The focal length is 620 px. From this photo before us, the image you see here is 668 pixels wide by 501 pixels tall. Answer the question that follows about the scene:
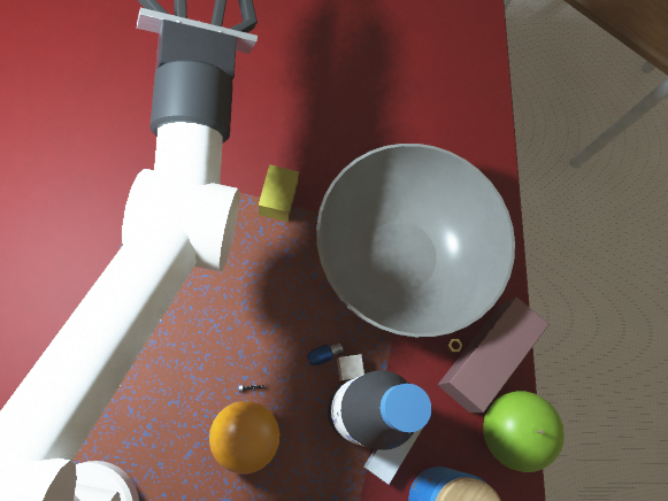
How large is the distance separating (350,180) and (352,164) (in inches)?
1.00

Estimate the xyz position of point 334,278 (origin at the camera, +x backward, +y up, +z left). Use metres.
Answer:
(-0.602, -0.027, 0.000)

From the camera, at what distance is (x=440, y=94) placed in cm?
71.9

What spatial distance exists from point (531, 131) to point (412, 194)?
1103 millimetres

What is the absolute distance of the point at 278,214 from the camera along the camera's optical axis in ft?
2.102

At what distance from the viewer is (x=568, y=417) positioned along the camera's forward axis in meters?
1.452

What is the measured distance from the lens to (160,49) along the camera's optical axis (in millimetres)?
477

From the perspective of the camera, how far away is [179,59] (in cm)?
48.1

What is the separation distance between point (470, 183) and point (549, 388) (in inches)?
39.19

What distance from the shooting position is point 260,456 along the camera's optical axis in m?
0.546

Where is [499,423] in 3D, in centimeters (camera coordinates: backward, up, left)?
(-57.4, -15.9, -15.3)

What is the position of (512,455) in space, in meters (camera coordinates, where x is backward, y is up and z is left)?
(-0.566, -0.186, -0.162)

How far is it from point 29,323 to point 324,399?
30.0cm

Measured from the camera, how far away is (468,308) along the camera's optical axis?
23.87 inches

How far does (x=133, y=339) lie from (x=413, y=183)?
0.358m

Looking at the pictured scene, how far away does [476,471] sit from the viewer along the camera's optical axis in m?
0.613

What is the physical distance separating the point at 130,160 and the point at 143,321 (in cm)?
30.8

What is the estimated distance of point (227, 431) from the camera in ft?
1.786
